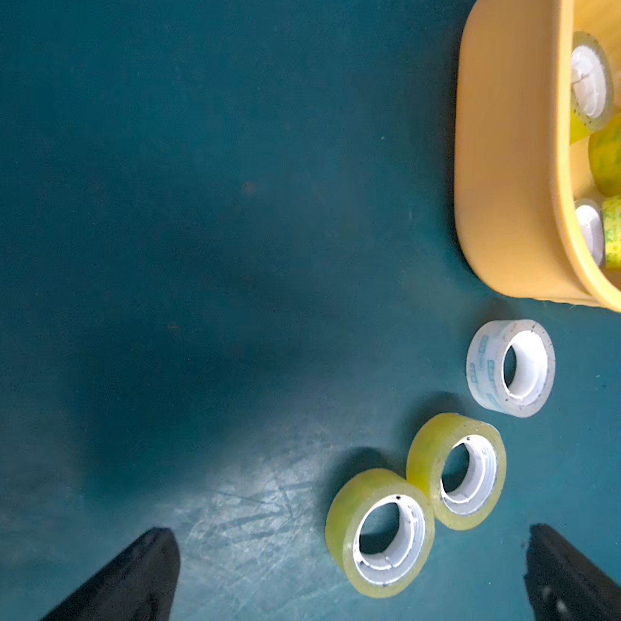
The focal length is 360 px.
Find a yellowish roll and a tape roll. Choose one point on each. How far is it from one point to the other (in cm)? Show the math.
Yellowish roll: pixel (462, 507), depth ~ 16.5 cm
Tape roll: pixel (522, 337), depth ~ 18.2 cm
Gap in the image plane ~ 8.1 cm
Depth gap = 18.2 - 16.5 = 1.7 cm
Total distance = sqrt(gap in the image plane**2 + depth gap**2) = sqrt(8.1**2 + 1.7**2) = 8.3 cm
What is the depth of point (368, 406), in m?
0.16
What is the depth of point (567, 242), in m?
0.12
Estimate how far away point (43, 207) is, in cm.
10.5
